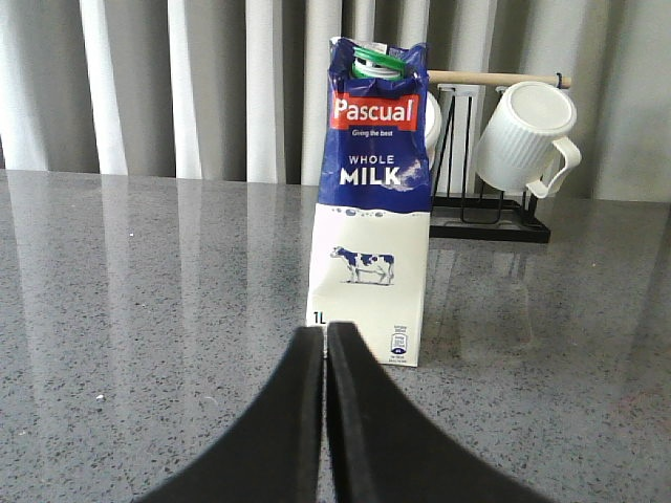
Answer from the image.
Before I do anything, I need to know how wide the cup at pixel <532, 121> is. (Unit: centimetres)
9.4 centimetres

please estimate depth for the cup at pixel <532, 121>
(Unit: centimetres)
50.5 centimetres

